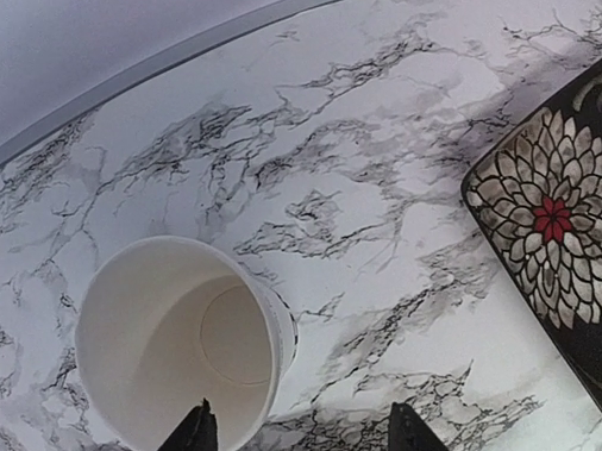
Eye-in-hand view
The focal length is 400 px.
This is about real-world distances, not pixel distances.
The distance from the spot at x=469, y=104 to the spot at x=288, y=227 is 148 millimeters.
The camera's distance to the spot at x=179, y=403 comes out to 174 millimeters.
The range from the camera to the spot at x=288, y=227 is 253 millimeters.
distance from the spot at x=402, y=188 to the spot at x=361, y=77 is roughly 84 millimeters
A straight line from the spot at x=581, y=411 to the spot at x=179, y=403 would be 241 millimeters long.
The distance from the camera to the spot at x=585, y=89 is 213 millimeters.
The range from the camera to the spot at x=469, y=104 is 248 millimeters.
